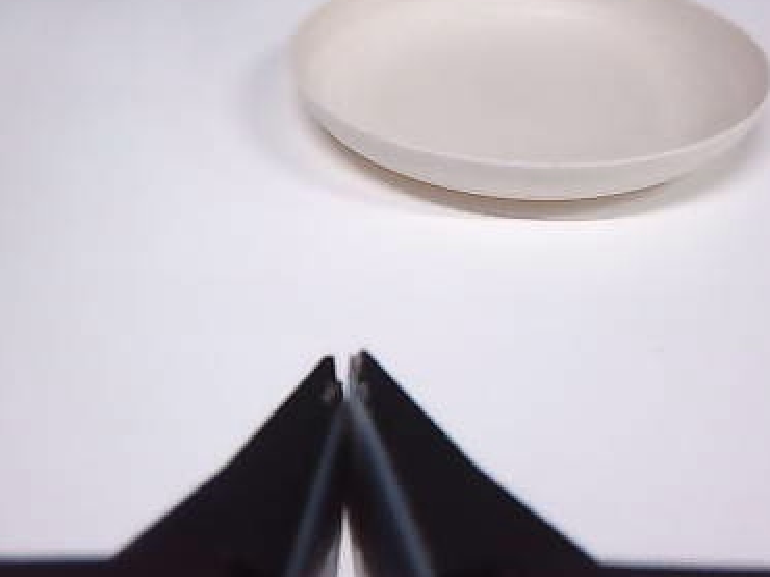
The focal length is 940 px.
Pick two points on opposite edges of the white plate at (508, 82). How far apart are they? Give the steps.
Actual size ≈ 18.9 cm
Edges: (298, 83), (768, 83)
Apparent size = 768 - 298 = 470 px
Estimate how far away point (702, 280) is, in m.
0.32
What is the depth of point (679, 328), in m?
0.30
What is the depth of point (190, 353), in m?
0.29
